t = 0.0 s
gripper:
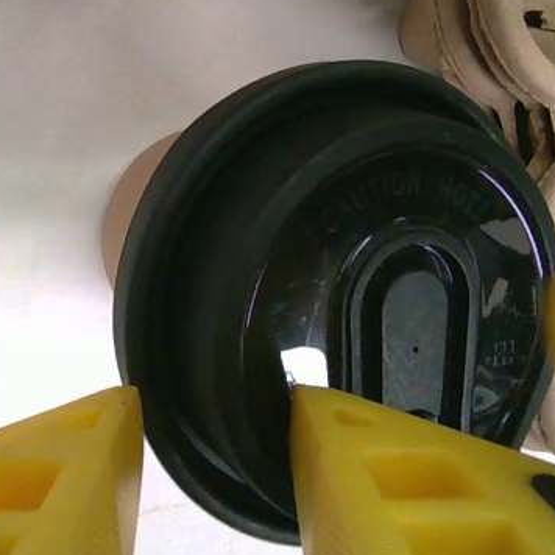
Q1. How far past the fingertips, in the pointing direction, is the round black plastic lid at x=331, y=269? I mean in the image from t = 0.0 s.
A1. approximately 0.4 inches

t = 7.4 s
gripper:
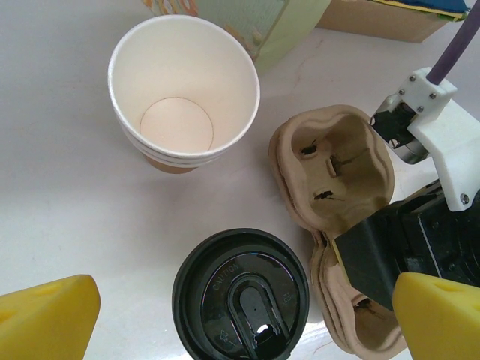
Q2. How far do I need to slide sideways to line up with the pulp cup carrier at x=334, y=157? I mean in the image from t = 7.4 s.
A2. 3.6 inches right

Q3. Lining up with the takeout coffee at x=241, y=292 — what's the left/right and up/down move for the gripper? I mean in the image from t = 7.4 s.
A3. 0.0 inches left; 2.4 inches down

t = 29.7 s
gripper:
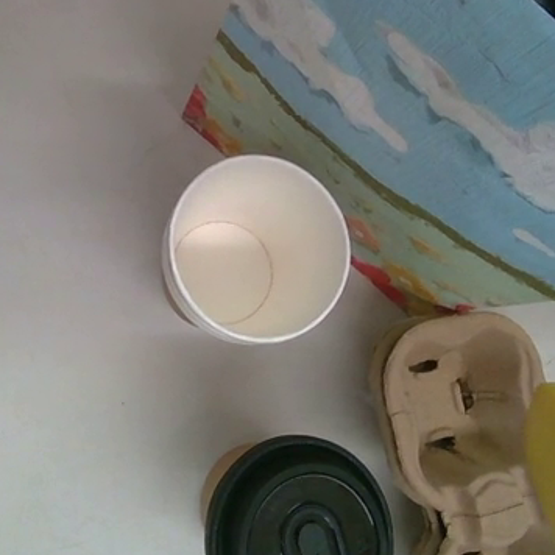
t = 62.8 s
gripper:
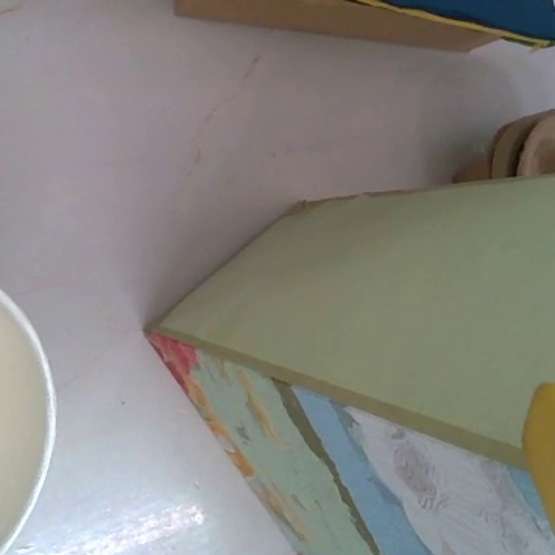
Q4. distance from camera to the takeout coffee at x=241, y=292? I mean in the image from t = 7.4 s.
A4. approximately 6.7 inches

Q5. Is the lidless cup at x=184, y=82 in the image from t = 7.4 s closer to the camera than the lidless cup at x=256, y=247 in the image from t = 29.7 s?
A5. yes

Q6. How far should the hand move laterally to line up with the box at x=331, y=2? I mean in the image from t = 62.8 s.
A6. 2.1 inches right

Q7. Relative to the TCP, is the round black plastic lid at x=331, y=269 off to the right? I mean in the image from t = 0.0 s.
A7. yes

